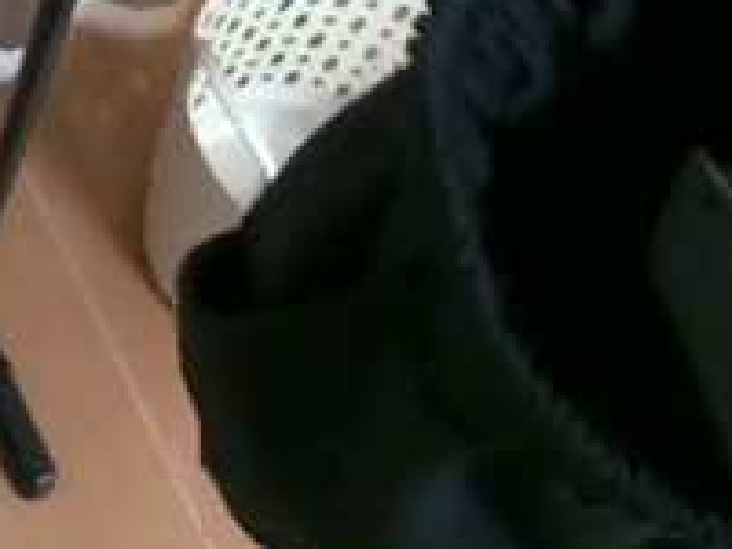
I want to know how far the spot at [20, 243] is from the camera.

1.203 metres

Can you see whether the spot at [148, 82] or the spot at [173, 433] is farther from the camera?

the spot at [148, 82]

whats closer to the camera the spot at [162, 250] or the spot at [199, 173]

the spot at [199, 173]

